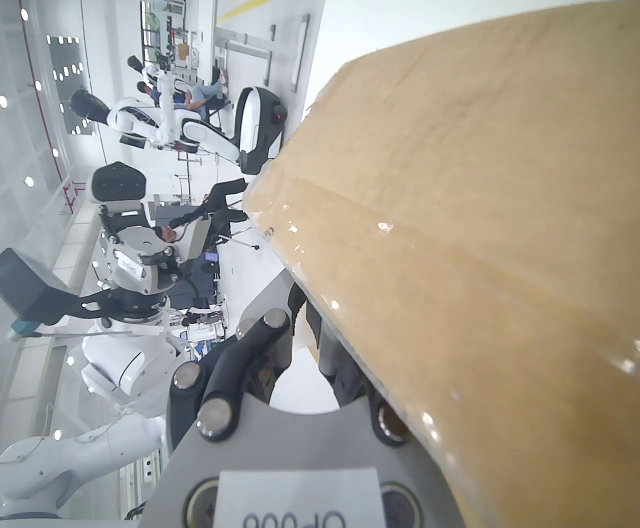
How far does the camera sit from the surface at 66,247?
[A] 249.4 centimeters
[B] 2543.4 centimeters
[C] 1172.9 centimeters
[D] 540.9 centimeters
D
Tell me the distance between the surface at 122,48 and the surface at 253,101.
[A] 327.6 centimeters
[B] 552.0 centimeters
B
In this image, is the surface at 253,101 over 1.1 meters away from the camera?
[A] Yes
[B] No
A
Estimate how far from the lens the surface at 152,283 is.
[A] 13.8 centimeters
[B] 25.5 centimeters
B
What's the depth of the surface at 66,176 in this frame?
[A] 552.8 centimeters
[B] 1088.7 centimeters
A
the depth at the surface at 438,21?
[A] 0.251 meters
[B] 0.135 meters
A
